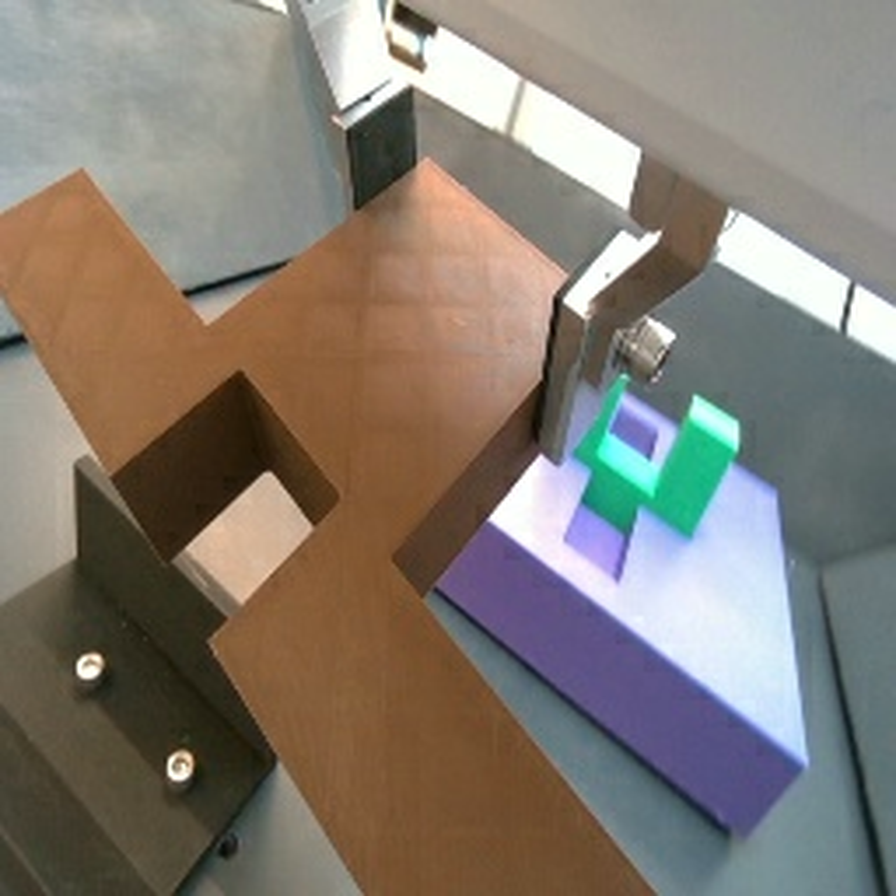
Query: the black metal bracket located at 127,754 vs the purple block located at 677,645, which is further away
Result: purple block
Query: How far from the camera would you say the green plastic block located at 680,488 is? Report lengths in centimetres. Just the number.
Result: 34.0
